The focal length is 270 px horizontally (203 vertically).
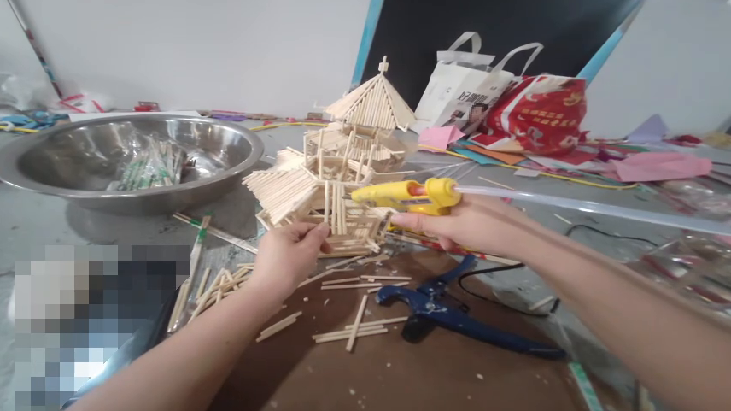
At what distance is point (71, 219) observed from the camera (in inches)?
12.69

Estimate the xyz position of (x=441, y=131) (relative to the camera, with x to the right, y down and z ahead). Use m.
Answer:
(0.213, -0.289, 0.809)

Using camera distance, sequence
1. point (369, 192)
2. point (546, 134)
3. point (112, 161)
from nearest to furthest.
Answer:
point (369, 192) → point (112, 161) → point (546, 134)

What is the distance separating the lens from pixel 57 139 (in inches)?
11.41

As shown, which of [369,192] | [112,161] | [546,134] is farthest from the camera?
[546,134]

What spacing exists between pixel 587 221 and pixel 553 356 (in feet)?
1.36

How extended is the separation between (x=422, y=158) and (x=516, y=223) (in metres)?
0.55

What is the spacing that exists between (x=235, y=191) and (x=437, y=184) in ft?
1.18

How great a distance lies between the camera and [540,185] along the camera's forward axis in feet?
2.43

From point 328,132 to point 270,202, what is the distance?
0.27 m

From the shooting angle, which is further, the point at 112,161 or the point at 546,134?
the point at 546,134

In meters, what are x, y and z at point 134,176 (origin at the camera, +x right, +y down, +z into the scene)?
(-0.345, -0.057, 0.353)

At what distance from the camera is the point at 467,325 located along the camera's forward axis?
0.33m

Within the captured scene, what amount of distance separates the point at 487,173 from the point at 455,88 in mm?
340

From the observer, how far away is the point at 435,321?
329mm

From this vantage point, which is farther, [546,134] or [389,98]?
[546,134]

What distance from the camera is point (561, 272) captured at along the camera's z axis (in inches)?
8.53

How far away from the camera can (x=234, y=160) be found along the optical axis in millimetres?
443

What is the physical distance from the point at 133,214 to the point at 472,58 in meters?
1.01

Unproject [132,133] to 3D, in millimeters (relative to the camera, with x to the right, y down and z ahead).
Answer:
(-396, -161, 391)

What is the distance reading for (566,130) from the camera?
2.794 feet

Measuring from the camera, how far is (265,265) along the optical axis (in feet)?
0.78
